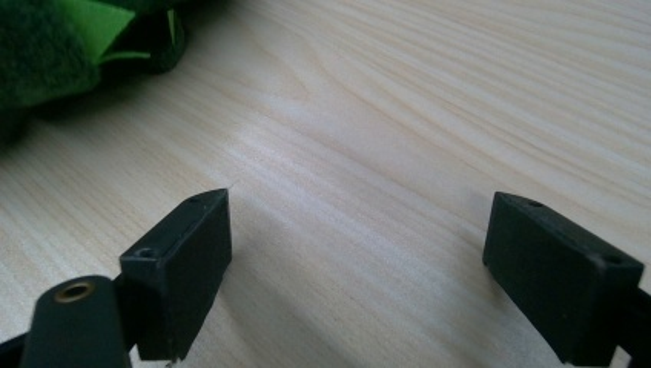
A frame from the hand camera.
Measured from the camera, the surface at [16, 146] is 124 mm away.
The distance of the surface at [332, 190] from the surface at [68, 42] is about 96 mm.
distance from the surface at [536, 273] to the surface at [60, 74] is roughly 144 mm
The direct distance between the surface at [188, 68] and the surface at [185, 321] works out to 115 mm.
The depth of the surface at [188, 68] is 144 mm.
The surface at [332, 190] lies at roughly 115 mm from the camera.
